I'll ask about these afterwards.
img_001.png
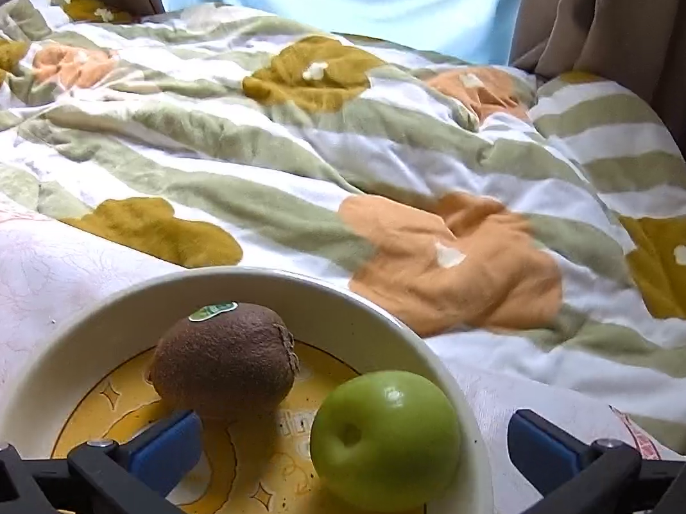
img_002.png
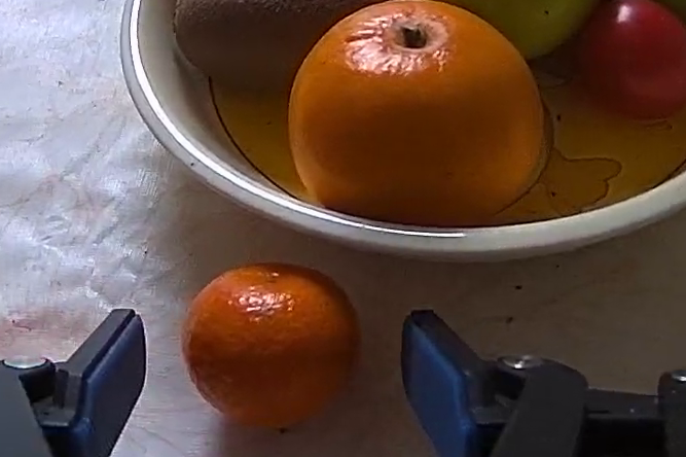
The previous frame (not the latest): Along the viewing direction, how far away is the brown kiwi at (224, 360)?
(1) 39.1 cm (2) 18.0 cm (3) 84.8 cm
(2)
